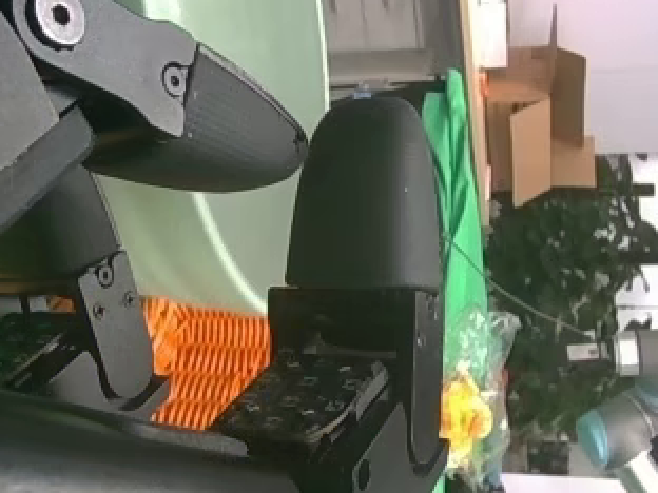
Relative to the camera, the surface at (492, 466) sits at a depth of 51 inches.
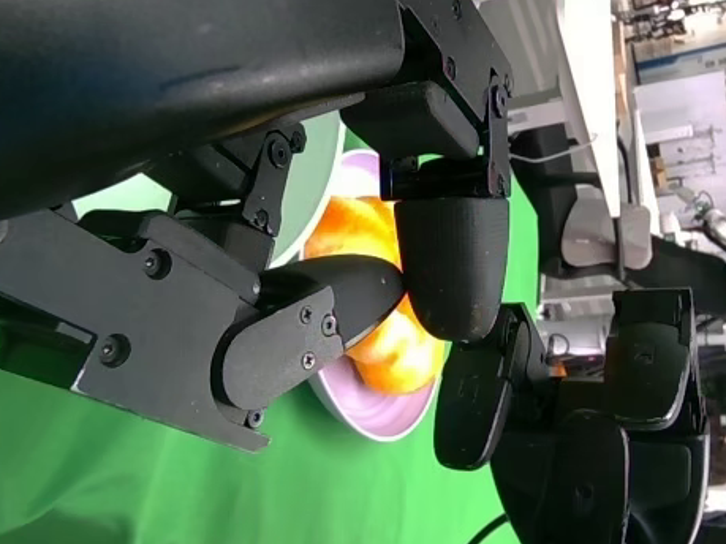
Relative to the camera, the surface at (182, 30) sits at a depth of 3 inches.
